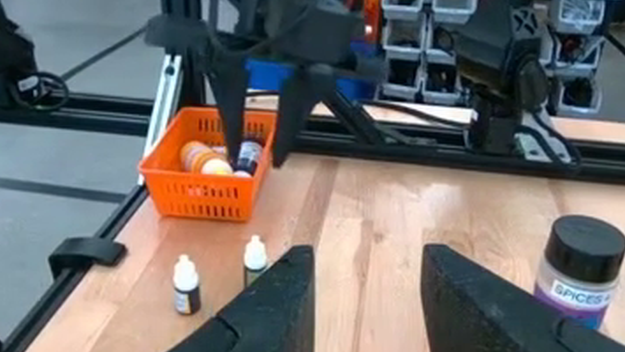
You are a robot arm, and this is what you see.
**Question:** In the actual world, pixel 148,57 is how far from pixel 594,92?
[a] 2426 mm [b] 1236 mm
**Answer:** a

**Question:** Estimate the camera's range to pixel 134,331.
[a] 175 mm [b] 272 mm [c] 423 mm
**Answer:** c

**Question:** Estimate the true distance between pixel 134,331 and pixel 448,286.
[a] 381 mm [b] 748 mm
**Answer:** a

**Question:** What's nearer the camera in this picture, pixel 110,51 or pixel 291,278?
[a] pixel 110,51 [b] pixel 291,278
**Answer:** b

